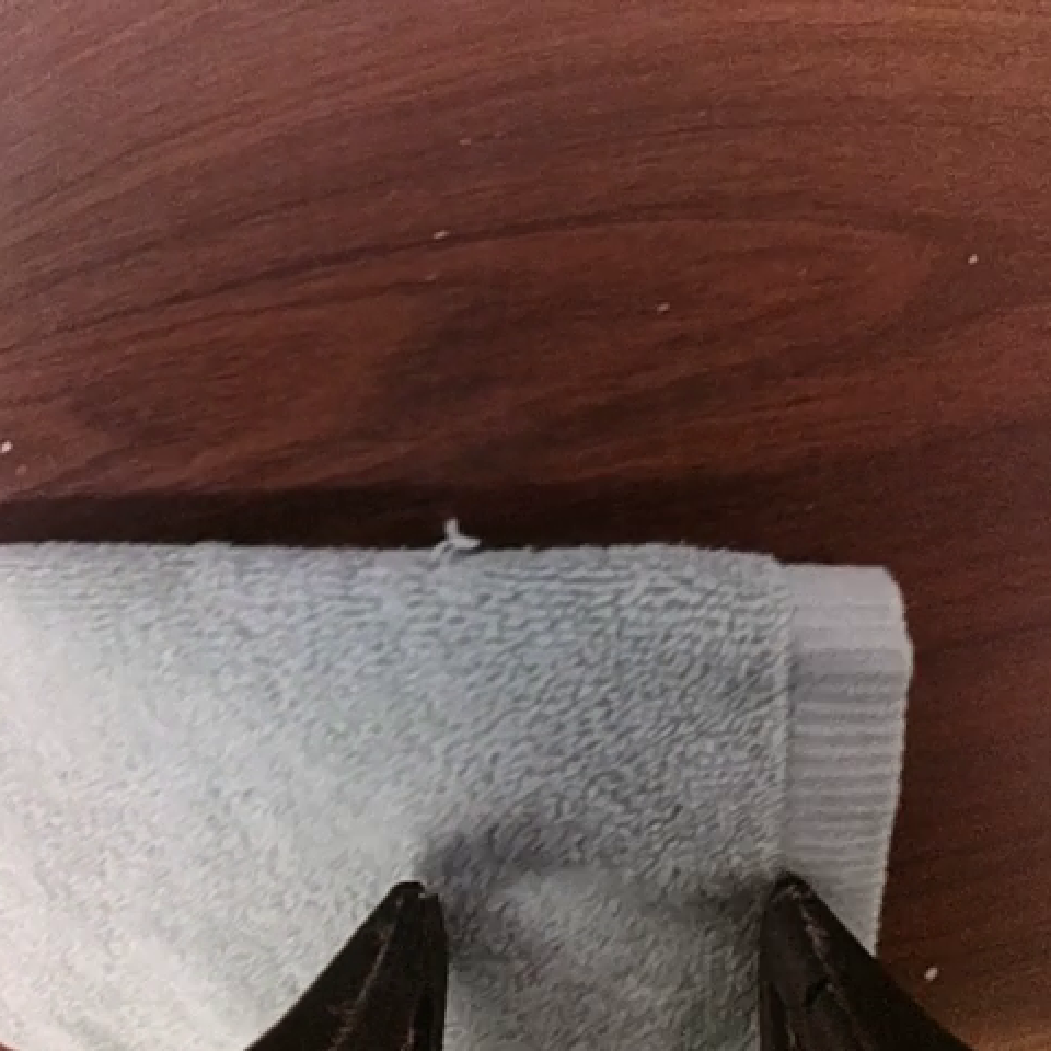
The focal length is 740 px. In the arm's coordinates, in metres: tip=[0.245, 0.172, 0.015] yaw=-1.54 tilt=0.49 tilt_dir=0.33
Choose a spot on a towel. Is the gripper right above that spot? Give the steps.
Towel: at (165, 765)
Going straight down, the gripper lands at: (601, 912)
Gap right in the picture ≈ -0.071 m
Gap up in the picture ≈ 0.017 m
Picture right, in the arm's axes = (cos(yaw), sin(yaw)) = (cos(-1.54), sin(-1.54)) = (0.031, -1.000)
Picture up, in the arm's axes = (-sin(yaw), cos(yaw)) = (1.000, 0.031)
Move = gap right × picture right + gap up × picture up = -0.071 × (0.031, -1.000) + 0.017 × (1.000, 0.031) = (0.015, 0.072) m
New position = tip + move = (0.245, 0.172) + (0.015, 0.072) = (0.260, 0.244) m
Length of the move = √(0.015² + 0.072²) = 0.074 m
Lined up (within 0.02 m)? 0.074 ≥ 0.02, so no
